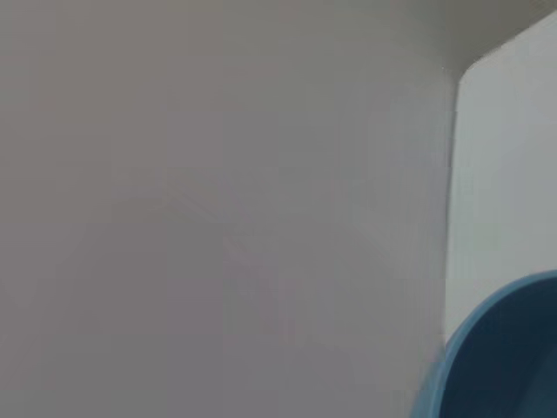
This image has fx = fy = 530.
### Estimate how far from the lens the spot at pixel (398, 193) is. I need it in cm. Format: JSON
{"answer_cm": 54.3}

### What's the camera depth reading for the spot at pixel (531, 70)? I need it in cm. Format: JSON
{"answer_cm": 59.0}

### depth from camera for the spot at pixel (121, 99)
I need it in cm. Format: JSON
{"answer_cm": 37.6}

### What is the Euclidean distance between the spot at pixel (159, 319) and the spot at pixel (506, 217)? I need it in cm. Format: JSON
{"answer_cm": 34.6}

